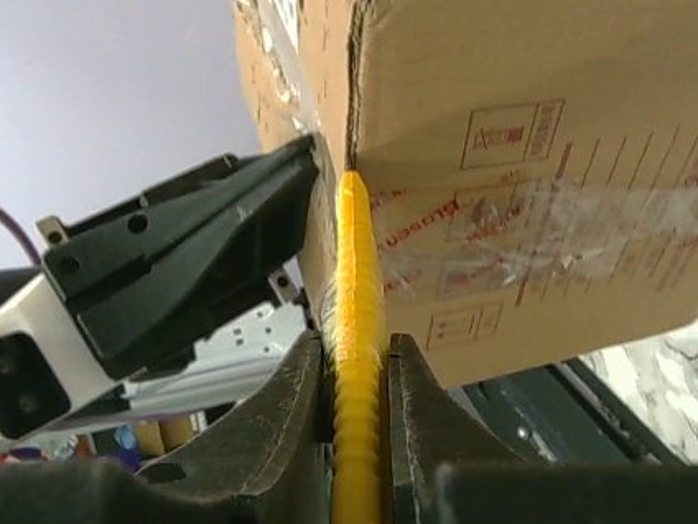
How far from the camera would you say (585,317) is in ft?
0.904

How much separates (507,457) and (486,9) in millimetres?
127

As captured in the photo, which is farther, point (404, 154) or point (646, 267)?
point (646, 267)

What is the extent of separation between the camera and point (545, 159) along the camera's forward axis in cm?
20.5

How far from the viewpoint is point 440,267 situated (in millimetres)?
226

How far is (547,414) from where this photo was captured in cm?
49.5

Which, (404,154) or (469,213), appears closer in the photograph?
(404,154)

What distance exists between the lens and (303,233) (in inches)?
11.28

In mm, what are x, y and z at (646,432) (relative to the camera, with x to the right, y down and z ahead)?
(177, 102, 374)

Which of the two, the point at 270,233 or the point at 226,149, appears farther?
the point at 226,149

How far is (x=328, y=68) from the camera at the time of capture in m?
0.198

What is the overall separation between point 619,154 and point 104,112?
2.302 ft

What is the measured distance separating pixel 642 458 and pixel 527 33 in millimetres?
307

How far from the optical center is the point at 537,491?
0.108 ft

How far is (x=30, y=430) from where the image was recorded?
26.5 cm

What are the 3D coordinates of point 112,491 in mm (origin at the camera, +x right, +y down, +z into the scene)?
(-14, 13, 38)

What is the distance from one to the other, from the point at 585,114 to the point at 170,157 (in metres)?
0.703

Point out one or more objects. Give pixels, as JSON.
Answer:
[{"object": "clear tape", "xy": [581, 213]}]
